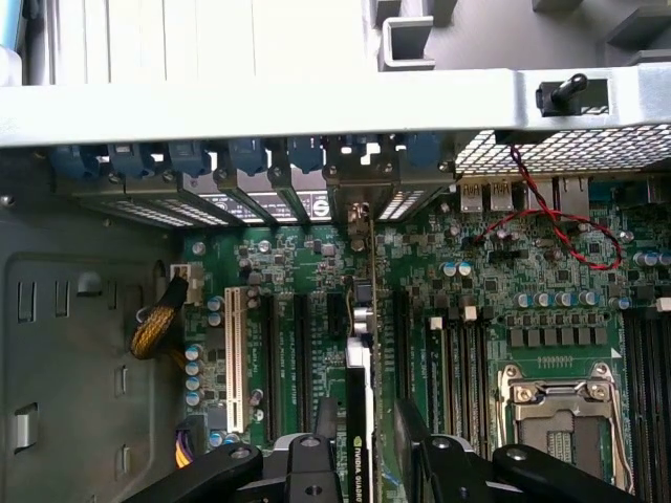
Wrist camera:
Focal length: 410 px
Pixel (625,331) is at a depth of 25.5 centimeters.
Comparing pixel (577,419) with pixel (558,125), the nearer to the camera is pixel (558,125).
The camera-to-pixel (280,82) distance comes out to 11.3 centimeters.
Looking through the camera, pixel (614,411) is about 25.0 centimeters away.
